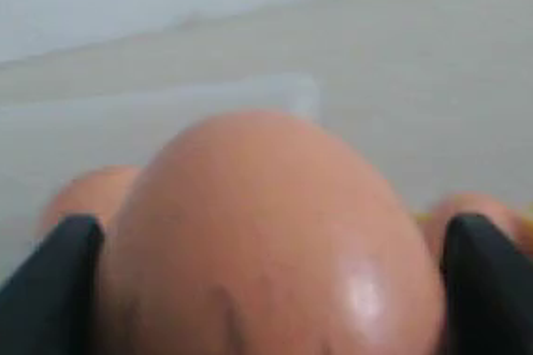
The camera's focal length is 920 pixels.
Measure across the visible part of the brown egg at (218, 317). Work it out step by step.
Real span ≈ 3.7 cm
Opposite edges: (94, 318), (443, 316)
Apparent span = √((443 - 94)² + (318 - 316)²) = 349 px
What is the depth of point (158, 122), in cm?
52.2
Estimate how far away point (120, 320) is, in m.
0.092
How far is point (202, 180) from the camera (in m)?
0.095
